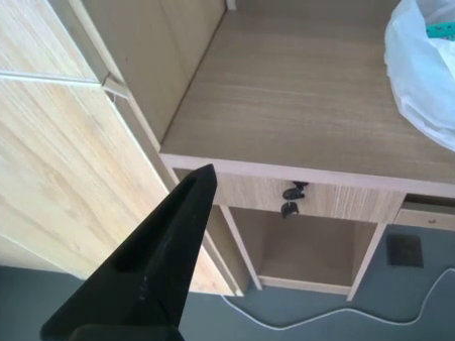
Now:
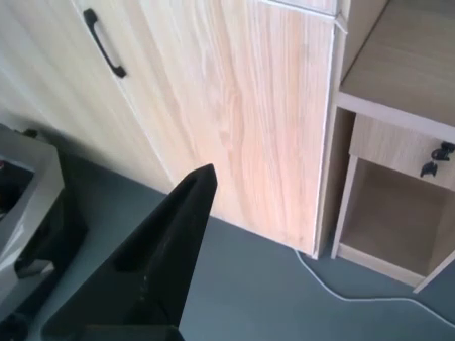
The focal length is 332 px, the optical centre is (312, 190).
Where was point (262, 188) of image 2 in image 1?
hidden
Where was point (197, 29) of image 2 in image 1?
out of view
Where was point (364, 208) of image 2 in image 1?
[277, 230]
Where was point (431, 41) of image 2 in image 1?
[265, 67]
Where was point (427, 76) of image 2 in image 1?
[260, 109]
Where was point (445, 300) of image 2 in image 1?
[379, 299]
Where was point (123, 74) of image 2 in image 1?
out of view
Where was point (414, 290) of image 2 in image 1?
[347, 298]
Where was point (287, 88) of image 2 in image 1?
[101, 159]
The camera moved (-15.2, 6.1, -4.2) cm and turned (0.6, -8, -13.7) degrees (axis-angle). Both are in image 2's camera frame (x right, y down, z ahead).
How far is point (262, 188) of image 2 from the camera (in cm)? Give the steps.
In image 1: hidden, so can't triangulate
Depth ≈ 75.1 cm
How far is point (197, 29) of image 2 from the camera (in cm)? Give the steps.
In image 1: out of view, so can't triangulate
Depth ≈ 45.7 cm
